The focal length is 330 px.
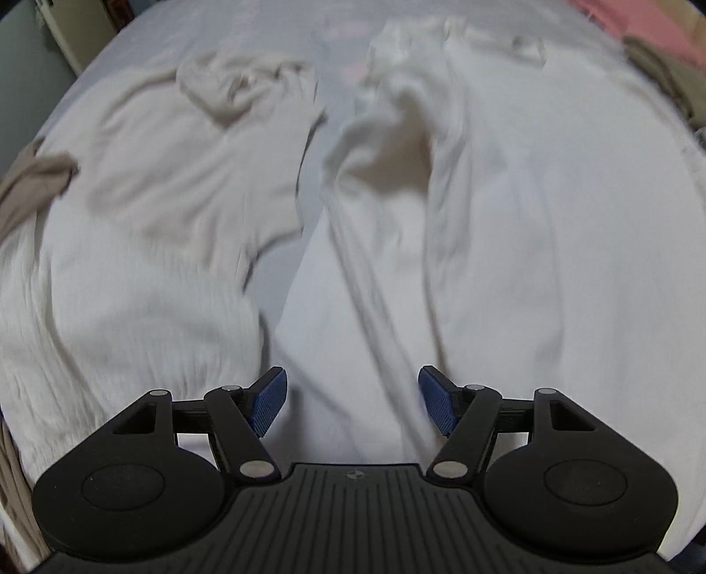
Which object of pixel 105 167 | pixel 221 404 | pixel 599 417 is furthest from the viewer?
pixel 105 167

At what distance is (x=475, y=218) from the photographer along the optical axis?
0.701ft

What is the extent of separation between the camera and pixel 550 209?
21.7 cm

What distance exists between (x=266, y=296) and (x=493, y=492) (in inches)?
6.76

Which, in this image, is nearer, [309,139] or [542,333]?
[542,333]

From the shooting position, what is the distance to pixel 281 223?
21.2 centimetres

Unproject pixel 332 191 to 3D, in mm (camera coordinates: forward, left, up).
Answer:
(223, 16, 73)

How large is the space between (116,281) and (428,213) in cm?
19.9

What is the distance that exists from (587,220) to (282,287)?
0.238 m

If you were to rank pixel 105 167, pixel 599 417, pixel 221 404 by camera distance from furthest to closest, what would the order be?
1. pixel 105 167
2. pixel 599 417
3. pixel 221 404

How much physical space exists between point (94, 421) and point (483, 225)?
28.2 cm

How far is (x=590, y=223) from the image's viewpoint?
0.696ft

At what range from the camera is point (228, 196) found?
21.7 cm

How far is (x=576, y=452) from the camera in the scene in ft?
0.185

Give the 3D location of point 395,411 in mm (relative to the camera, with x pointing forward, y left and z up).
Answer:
(171, -22, -63)

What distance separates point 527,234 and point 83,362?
0.300 meters

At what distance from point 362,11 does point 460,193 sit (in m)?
0.439

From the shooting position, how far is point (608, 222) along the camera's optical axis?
0.212 m

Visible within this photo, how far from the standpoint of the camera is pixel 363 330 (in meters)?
0.189

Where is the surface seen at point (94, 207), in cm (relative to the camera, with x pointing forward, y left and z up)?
(17.6, 18.8, 6.3)

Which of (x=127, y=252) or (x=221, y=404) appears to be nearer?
(x=221, y=404)

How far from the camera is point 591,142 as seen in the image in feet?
0.829
